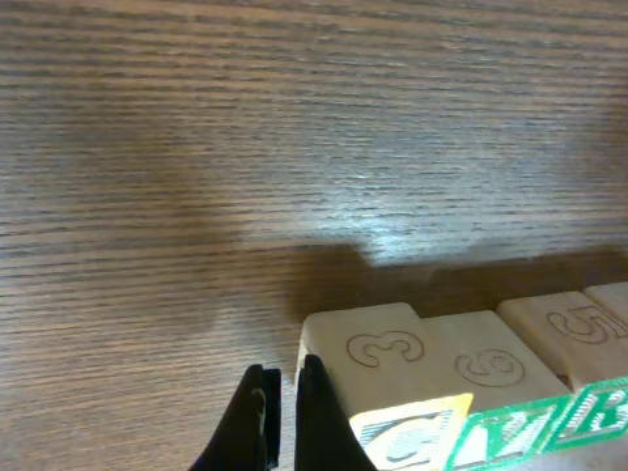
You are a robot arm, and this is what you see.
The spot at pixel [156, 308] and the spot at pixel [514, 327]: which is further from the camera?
spot at pixel [514, 327]
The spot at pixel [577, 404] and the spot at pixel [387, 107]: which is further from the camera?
spot at pixel [577, 404]
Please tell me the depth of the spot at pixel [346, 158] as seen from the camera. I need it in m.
0.088
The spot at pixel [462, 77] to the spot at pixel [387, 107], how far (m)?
0.016
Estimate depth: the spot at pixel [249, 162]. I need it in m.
0.082
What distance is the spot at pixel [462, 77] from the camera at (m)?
0.087
